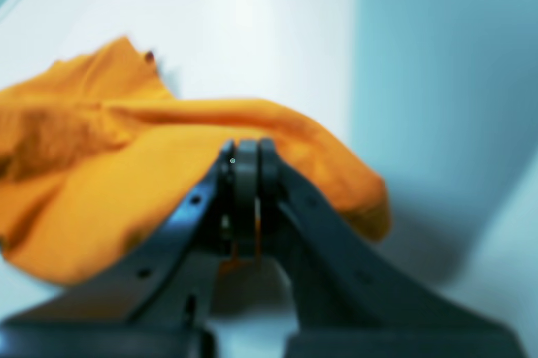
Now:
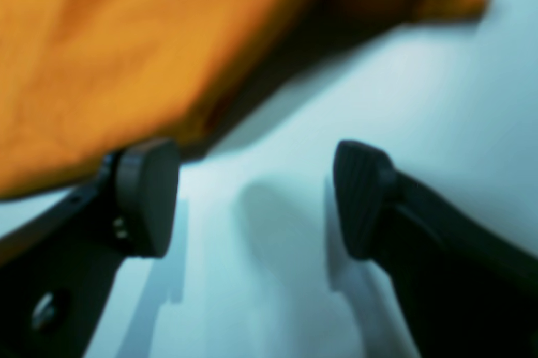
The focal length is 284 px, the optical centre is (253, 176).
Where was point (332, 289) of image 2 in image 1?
out of view
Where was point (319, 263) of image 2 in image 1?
out of view
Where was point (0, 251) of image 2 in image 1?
on the gripper
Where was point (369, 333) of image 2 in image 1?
out of view
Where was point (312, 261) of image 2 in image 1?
out of view
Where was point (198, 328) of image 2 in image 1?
out of view
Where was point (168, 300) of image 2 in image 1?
out of view
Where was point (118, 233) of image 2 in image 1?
on the gripper
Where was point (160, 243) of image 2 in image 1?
on the gripper
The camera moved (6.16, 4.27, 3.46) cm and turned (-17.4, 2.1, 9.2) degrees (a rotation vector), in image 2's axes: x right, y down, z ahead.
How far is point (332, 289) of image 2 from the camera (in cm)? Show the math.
Same point in image 1: out of view, so can't triangulate
Depth by eye ~ 13.2 cm
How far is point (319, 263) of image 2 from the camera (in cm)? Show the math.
Same point in image 1: out of view, so can't triangulate
Depth by eye ~ 13.6 cm
